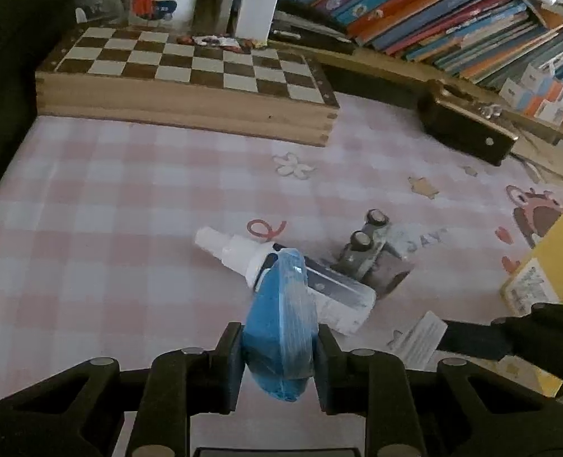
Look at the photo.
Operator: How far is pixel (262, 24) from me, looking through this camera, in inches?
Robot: Relative to the camera, pixel (262, 24) sits at a depth of 17.9 in.
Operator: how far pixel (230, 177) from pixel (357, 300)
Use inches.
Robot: Pixel (357, 300) lies at a distance from pixel (230, 177) of about 6.1 in.
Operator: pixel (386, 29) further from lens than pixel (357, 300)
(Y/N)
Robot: Y.
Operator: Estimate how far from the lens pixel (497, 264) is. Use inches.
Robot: The z-distance from the camera to pixel (497, 264) is 14.0 in.
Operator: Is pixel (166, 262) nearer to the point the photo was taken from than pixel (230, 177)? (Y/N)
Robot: Y.
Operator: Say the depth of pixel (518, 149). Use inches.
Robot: From the lens, pixel (518, 149) is about 22.4 in away.
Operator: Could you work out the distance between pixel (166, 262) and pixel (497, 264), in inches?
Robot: The distance of pixel (166, 262) from pixel (497, 264) is about 11.5 in.
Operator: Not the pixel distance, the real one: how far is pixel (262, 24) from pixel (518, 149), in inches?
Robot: The vector from pixel (262, 24) to pixel (518, 149) has a length of 16.6 in.
